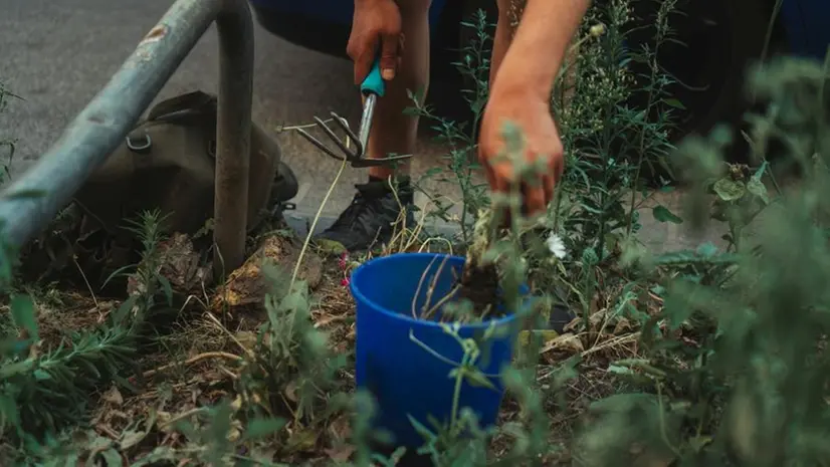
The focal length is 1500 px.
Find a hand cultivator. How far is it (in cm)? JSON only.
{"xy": [362, 137], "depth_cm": 260.4}
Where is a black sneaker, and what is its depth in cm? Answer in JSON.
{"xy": [369, 217], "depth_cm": 316.5}
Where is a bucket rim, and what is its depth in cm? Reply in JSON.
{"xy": [407, 316], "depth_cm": 216.0}
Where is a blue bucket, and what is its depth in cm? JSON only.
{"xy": [409, 360], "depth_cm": 217.0}
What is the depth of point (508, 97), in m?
2.159
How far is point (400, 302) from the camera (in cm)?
240.8
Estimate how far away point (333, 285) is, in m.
2.925
